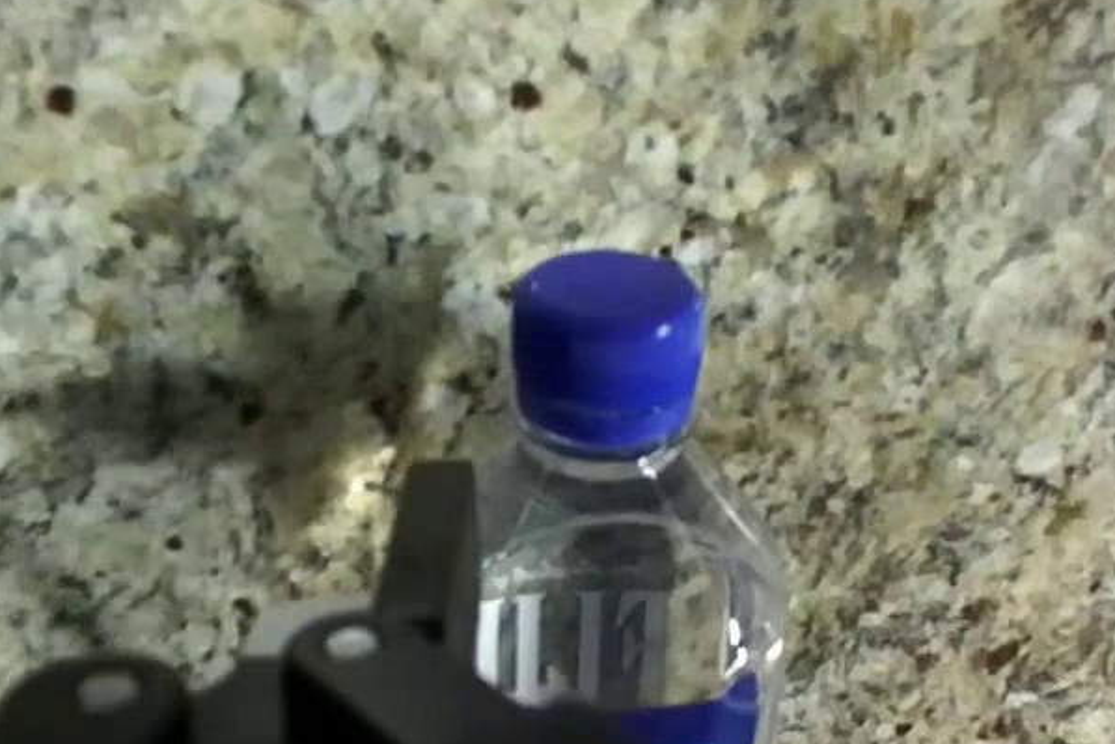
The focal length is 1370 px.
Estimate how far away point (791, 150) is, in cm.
24.2
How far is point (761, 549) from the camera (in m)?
0.235
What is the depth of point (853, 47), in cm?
23.4
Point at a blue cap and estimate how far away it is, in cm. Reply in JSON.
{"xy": [612, 308], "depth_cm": 20.5}
